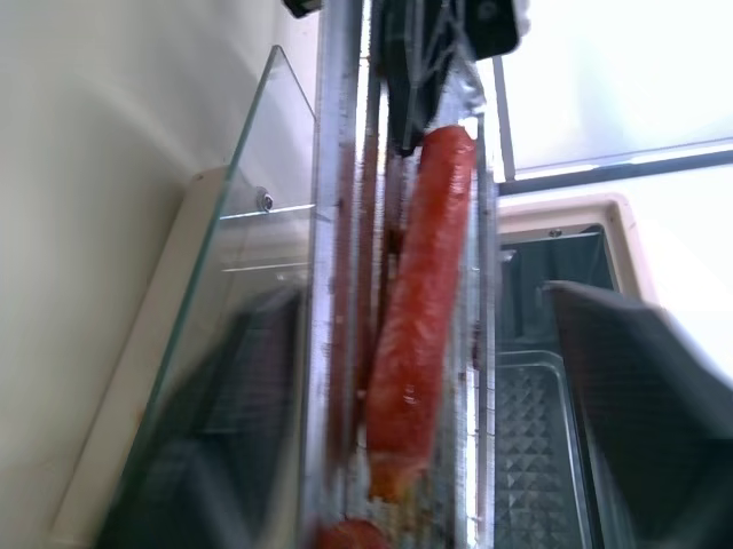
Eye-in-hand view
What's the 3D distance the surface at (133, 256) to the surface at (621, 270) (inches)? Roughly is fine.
10
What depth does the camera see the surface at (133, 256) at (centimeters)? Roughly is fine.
18
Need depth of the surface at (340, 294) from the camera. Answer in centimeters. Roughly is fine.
10
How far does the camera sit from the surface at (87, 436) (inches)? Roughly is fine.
6
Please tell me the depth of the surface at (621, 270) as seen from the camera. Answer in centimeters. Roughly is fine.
26
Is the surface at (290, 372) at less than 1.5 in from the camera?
No
